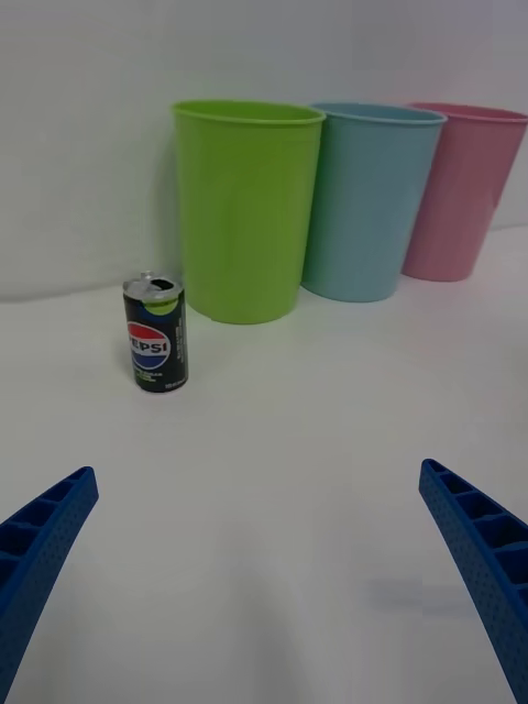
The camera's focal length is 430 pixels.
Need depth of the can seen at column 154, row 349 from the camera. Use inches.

~14.7 inches.

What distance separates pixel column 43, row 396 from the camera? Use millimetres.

~395 millimetres.

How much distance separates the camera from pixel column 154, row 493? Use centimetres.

~30.7 centimetres.

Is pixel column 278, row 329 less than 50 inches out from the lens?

Yes.

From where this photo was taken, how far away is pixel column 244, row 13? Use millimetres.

~484 millimetres.

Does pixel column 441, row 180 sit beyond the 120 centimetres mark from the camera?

No.

